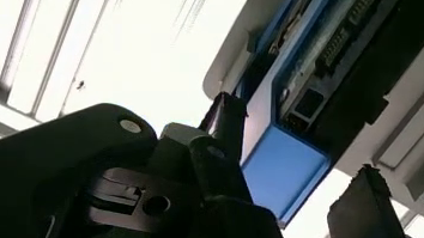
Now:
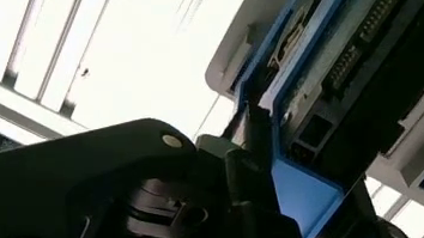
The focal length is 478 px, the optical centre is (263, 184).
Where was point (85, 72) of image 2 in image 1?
[81, 85]
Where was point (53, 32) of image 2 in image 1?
[46, 45]
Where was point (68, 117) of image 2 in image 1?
hidden
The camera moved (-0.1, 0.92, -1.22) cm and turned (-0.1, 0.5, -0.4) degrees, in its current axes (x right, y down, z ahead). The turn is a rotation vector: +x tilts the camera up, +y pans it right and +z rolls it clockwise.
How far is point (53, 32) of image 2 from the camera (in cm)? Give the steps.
In image 1: (46, 45)
Lens distortion: small
With the camera's turn undone = (46, 45) rotated by (0.1, -0.5, 0.4) degrees = (42, 42)
Disparity in x = 42 - 53 = -11 px
Pixels from centre = 42 - 263 = -221 px
Depth = (focal length * move right - pixels from centre * move ahead) / disparity = (478 * (-0.1) - (-221) * (-1.22)) / (-11) = (-47.8 - 269.62) / (-11) = -317.42 / (-11) = 28.9 cm
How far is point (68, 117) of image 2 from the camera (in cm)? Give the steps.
In image 1: hidden, so can't triangulate
Depth by eye ~ 32.5 cm
